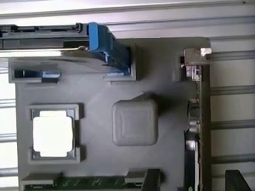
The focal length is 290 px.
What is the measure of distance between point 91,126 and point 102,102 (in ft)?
0.098

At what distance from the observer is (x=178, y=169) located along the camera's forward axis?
12.82 inches

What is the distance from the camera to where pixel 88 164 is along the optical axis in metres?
0.340

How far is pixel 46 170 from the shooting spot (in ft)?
1.133

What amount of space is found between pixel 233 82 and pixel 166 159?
0.379 ft

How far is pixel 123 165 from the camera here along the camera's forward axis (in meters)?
0.334

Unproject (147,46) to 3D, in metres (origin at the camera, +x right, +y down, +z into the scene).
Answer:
(0.023, -0.055, 0.328)

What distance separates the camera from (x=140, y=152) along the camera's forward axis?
1.084 feet

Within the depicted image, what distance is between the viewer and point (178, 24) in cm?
32.8

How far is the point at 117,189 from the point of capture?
0.309m

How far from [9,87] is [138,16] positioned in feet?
0.555

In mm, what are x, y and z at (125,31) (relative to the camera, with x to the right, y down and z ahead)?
(-1, -73, 338)

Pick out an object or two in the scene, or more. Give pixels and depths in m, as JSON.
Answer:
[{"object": "thin dark strip", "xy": [190, 157], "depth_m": 0.251}, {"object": "memory stick", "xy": [82, 182], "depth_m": 0.329}, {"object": "square silver CPU chip", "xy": [53, 134], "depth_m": 0.329}]

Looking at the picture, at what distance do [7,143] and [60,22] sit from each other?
15.3 centimetres

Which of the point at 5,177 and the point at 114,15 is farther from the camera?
the point at 5,177

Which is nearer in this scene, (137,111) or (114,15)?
(137,111)

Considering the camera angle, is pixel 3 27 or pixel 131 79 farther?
pixel 131 79

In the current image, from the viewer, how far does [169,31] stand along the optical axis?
329 millimetres
